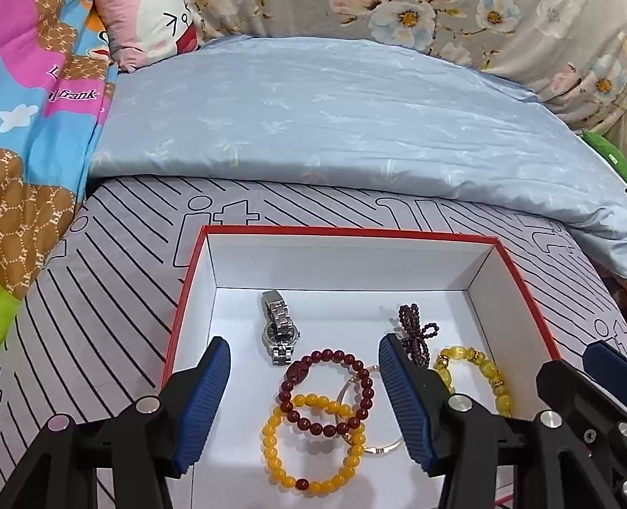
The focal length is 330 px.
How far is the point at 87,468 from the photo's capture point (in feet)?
0.18

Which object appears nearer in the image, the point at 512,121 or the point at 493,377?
the point at 493,377

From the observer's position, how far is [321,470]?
0.534ft

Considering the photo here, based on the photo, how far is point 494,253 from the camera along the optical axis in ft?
0.78

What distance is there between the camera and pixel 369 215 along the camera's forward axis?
1.126 ft

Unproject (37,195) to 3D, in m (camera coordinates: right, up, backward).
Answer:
(-0.332, 0.073, -0.284)

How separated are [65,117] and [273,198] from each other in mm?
335

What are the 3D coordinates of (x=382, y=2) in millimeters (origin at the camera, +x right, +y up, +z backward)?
(226, 795, -787)

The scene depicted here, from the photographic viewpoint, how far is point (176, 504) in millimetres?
134

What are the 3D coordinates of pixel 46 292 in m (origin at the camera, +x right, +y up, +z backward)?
(-0.239, -0.034, -0.219)

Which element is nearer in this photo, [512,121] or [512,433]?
[512,433]

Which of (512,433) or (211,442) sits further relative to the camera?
(211,442)

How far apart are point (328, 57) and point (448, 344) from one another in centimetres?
81.4

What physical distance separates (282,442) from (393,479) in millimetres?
73

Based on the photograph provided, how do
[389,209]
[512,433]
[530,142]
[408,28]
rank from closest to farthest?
[512,433]
[389,209]
[530,142]
[408,28]

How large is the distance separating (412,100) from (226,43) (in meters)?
0.60

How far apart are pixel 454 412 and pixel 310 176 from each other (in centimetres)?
31.3

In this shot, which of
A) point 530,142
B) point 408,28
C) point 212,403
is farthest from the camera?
point 408,28

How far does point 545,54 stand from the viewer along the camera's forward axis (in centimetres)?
76.2

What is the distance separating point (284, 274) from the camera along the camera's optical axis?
9.65 inches

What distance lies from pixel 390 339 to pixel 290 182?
278mm

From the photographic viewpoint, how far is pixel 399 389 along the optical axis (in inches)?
3.68

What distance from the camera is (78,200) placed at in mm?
315
